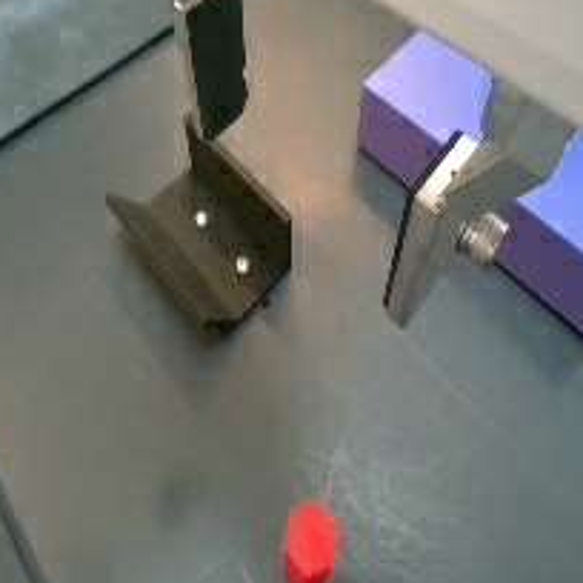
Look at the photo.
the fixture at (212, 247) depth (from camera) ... 14.2 in.
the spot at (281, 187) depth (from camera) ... 15.6 in.
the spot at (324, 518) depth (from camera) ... 7.3 in.
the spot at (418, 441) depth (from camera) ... 11.9 in.
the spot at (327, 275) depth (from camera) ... 14.1 in.
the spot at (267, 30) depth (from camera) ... 19.5 in.
